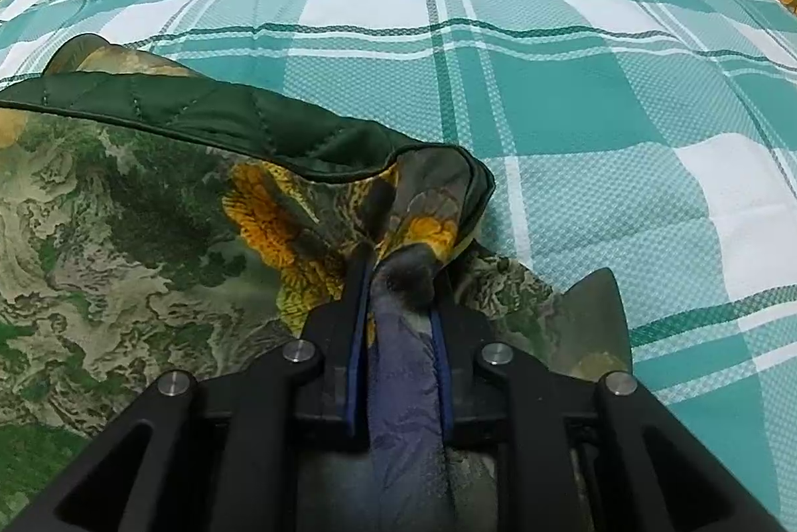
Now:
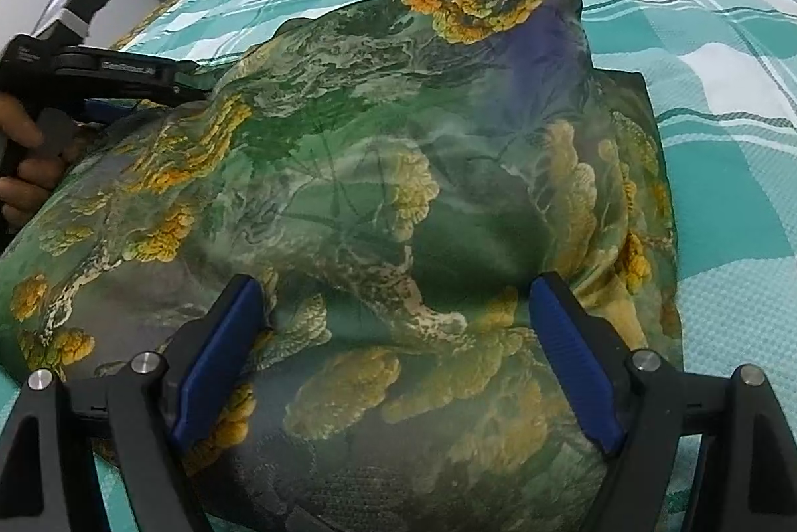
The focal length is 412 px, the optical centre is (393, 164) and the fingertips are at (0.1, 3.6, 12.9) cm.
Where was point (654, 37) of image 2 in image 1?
[642, 115]
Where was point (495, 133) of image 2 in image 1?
out of view
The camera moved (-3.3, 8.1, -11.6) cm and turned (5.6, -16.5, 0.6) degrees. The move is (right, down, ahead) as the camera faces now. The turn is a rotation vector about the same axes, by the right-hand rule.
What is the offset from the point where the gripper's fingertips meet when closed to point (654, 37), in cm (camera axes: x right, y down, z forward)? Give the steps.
Match in image 1: (642, 115)
Lens distortion: too large to triangulate
Depth ≈ 24.9 cm
Right of the camera ≈ 19.3 cm
Down from the camera ≈ -9.4 cm
From the fingertips = (right, down, depth) − fingertips = (19.3, -9.4, 24.9) − (0.1, 3.6, 12.9) = (19.2, -13.0, 12.0) cm
Between the fingers? no
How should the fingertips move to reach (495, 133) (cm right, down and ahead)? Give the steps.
Match in image 1: out of view, so can't triangulate
Depth ≈ 12.6 cm
Right of the camera = (x − centre x) × depth ÷ focal length = (495 − 393) × 12.6 ÷ 412 = 3.1 cm
Down from the camera = (y − centre y) × depth ÷ focal length = (133 − 164) × 12.6 ÷ 412 = -0.9 cm
From the fingertips = (right, down, depth) − fingertips = (3.1, -0.9, 12.6) − (0.1, 3.6, 12.9) = (3.0, -4.5, -0.3) cm
Between the fingers? no
